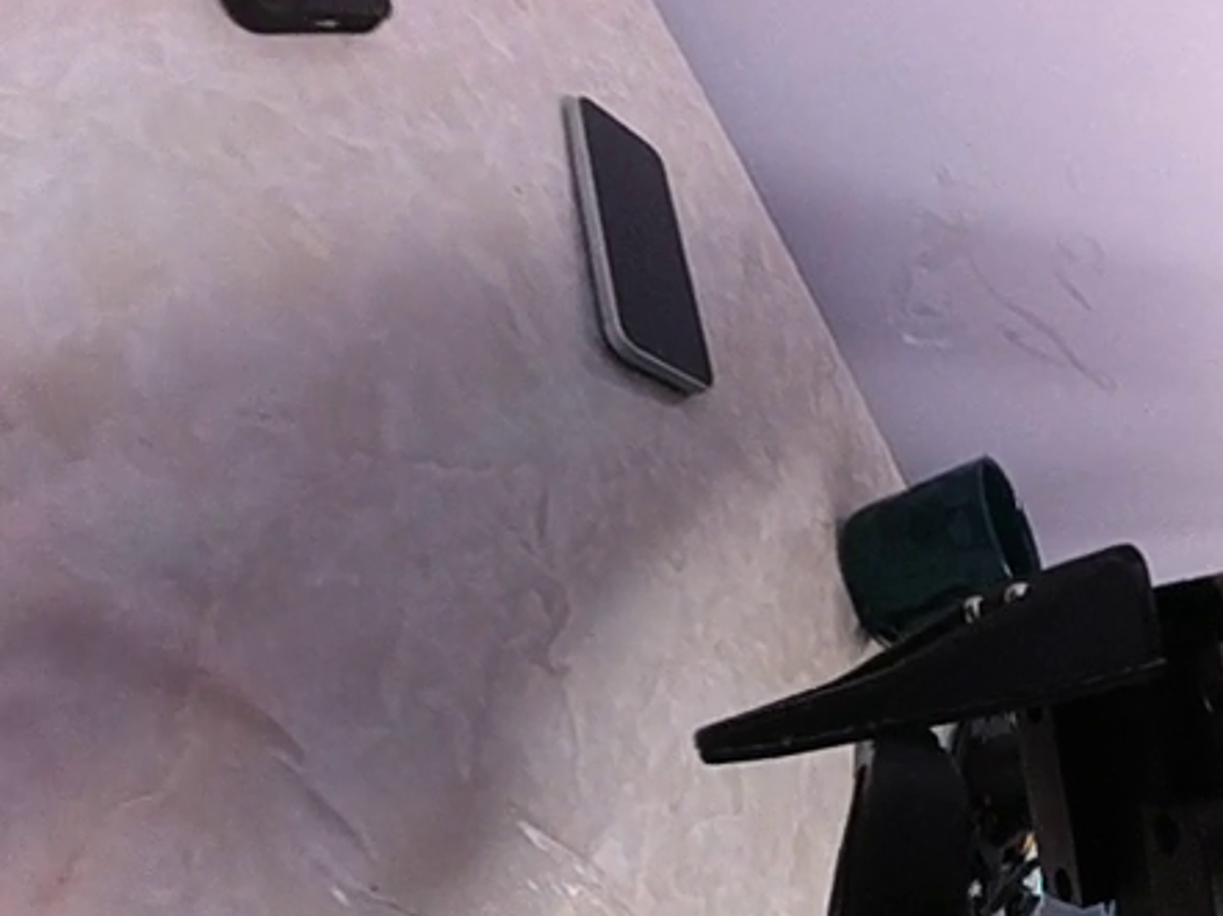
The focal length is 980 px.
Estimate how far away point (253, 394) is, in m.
0.23
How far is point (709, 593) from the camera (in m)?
0.39
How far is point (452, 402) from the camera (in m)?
0.30
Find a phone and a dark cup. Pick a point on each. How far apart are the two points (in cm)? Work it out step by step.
Phone: pixel (654, 330), depth ≈ 40.3 cm
Dark cup: pixel (925, 549), depth ≈ 49.3 cm
Difference across the image ≈ 15.7 cm
Depth difference = 49.3 - 40.3 = 9.0 cm
Total distance = √(difference across the image² + depth difference²) = √(15.7² + 9.0²) = 18.1 cm
